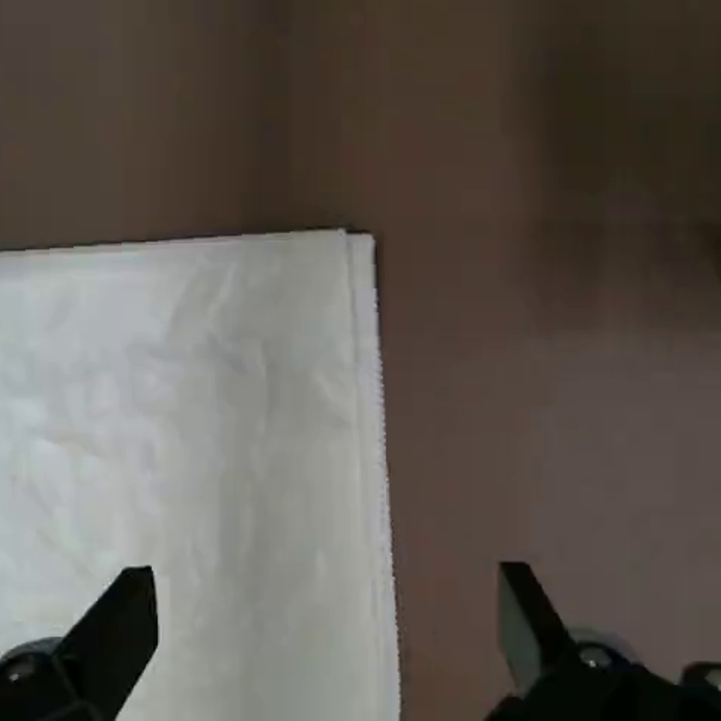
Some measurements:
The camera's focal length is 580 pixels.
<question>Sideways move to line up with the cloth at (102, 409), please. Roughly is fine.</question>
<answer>From here, 9 inches to the left.</answer>
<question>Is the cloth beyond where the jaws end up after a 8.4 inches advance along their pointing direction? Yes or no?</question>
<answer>yes</answer>
